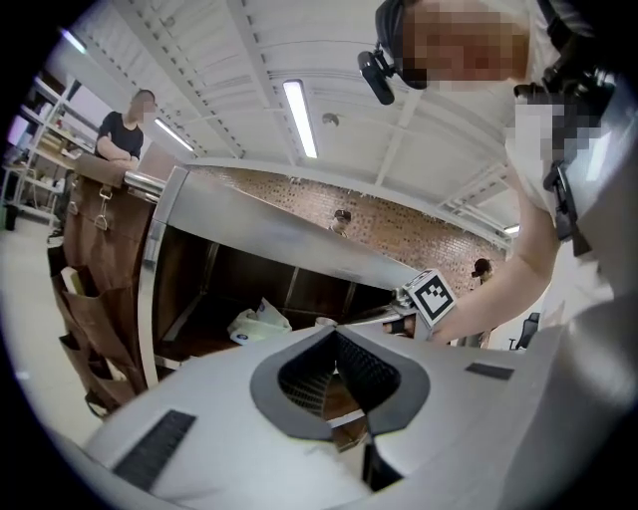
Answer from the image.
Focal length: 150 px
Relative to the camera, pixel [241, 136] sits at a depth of 2.07m.
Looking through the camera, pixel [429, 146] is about 1.36m away.
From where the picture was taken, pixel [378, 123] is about 1.27m away.
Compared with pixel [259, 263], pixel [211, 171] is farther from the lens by 2.03m.
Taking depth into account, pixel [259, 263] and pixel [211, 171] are 3.53m apart.
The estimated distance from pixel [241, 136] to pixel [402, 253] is 3.40m.
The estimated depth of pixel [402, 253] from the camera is 2.22m.
